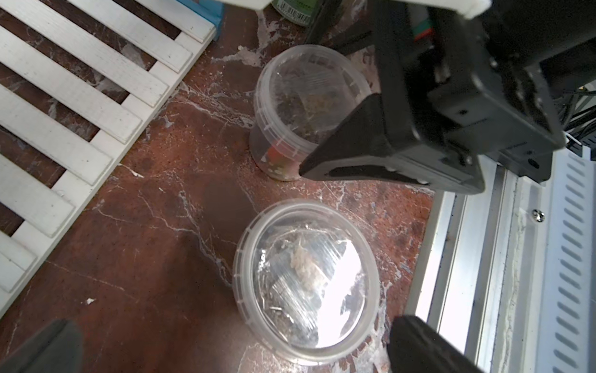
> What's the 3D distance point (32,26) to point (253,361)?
Roughly 24.9 centimetres
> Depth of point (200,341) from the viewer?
Roughly 19.1 centimetres
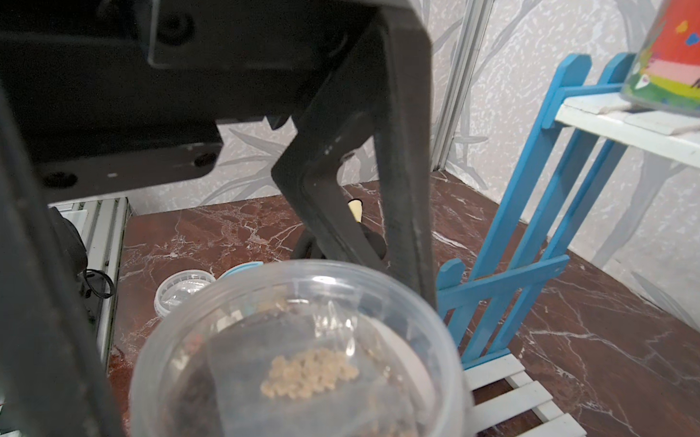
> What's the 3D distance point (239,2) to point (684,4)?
Roughly 21.2 centimetres
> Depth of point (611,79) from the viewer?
Roughly 22.4 centimetres
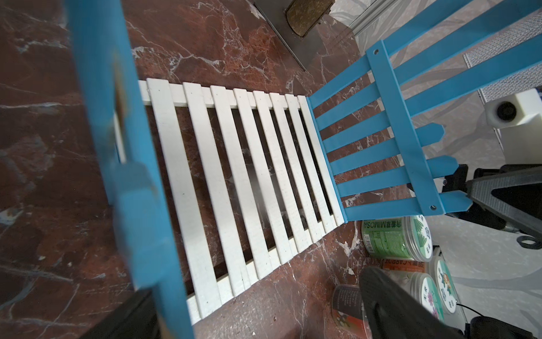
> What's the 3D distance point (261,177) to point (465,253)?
Roughly 70.3 centimetres
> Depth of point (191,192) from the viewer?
Roughly 18.2 centimetres
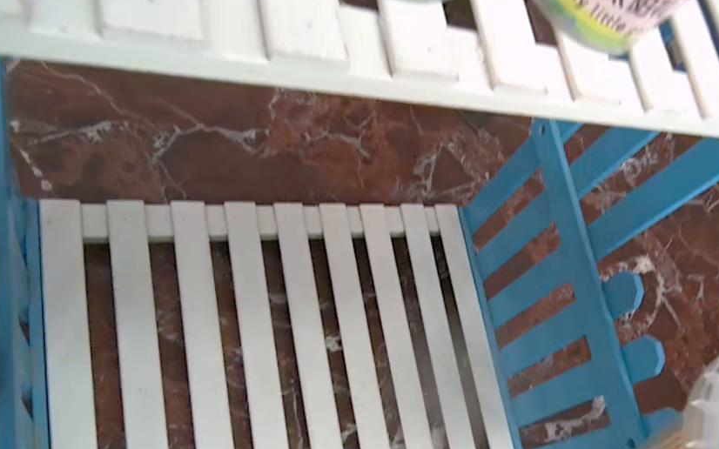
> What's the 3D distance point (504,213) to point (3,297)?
Roughly 37.8 centimetres
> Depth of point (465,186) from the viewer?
Roughly 51.6 centimetres
